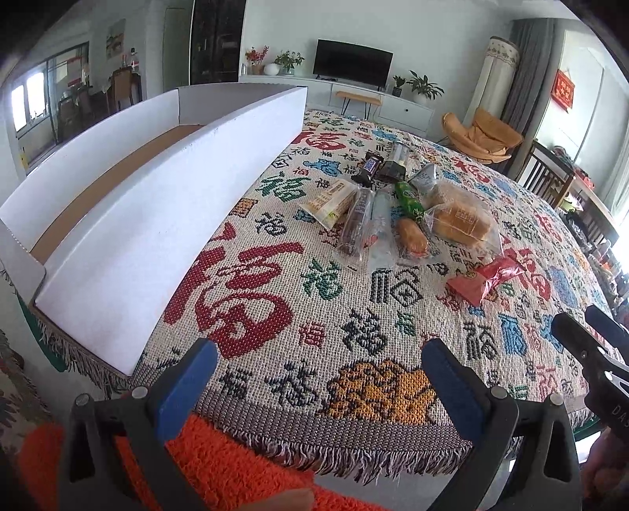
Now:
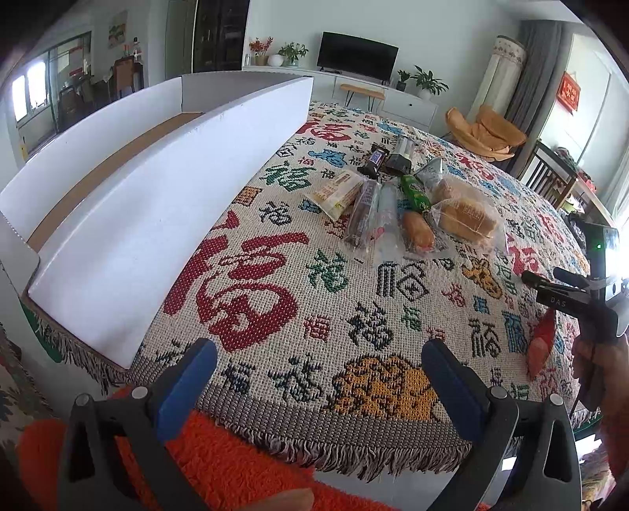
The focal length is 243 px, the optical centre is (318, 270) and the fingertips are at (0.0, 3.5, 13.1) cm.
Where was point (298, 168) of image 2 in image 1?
[293, 178]
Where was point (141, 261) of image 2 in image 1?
[143, 272]
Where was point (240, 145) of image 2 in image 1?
[235, 157]
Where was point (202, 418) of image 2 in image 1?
[201, 421]
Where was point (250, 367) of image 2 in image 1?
[247, 373]
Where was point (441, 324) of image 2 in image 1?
[435, 328]
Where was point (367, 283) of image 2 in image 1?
[361, 290]
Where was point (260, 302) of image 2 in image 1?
[256, 310]
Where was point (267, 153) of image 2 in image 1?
[262, 164]
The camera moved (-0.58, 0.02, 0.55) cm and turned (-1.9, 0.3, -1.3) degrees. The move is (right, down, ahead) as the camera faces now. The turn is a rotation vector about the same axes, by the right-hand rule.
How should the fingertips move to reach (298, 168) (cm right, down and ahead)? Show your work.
Match in image 1: (293, 178)
Lens distortion: small
Without the rotation = (293, 178) rotated by (1.9, -0.3, 1.3) degrees = (294, 168)
Shift in x = 294 - 298 = -4 px, too small to triangulate
Depth by eye ≈ 29.5 cm
Right of the camera ≈ -2.6 cm
Down from the camera ≈ -13.3 cm
Offset = (right, down, depth) - fingertips = (-2.6, -13.3, 29.5) - (0.0, 3.5, 13.1) = (-2.6, -16.8, 16.4) cm
Between the fingers? no
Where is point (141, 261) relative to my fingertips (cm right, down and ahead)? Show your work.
Match in image 1: (143, 272)
Lens distortion: too large to triangulate
Depth by eye ≈ 12.0 cm
Right of the camera ≈ -10.8 cm
Down from the camera ≈ -0.5 cm
Offset = (right, down, depth) - fingertips = (-10.8, -0.5, 12.0) - (0.0, 3.5, 13.1) = (-10.8, -4.0, -1.1) cm
Between the fingers? no
